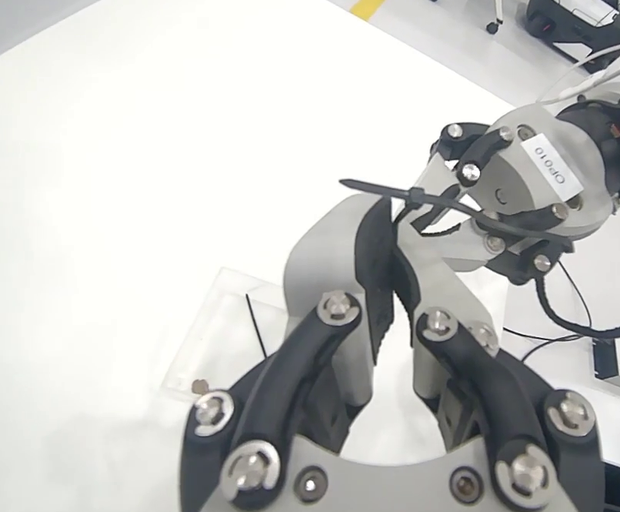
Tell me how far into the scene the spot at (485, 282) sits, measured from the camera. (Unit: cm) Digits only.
39.4

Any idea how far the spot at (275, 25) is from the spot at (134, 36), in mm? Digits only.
186

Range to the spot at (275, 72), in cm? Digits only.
48.2

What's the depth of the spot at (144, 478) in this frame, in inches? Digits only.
10.8

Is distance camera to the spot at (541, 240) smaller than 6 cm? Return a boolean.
False

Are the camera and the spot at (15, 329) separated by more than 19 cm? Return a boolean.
True

